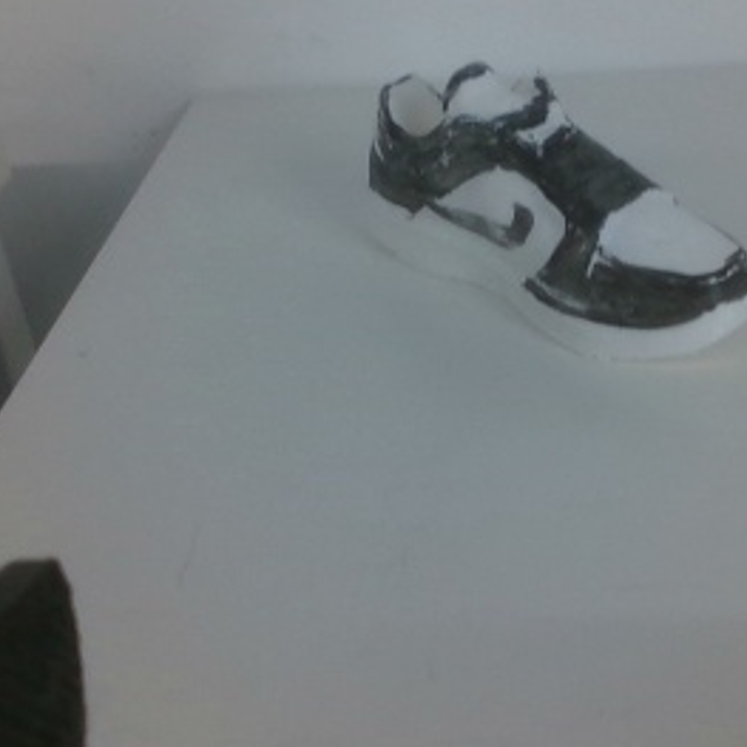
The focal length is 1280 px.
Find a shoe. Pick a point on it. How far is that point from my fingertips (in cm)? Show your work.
Where the fingertips would meet: at (479, 639), depth: about 11.9 cm
Shoe: at (558, 217), depth: about 42.3 cm
Forward = object depth - fingertip depth = 42.3 - 11.9 = 30.4 cm
Right of the fingertips: about 3.6 cm
Down from the fingertips: about -6.0 cm
Straight-line distance = sqrt(forward^2 + right^2 + down^2) = sqrt(30.4^2 + 3.6^2 + (-6.0)^2) = 31.2 cm
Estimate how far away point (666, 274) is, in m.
0.407
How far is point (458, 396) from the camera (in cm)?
41.6
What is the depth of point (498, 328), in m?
0.450
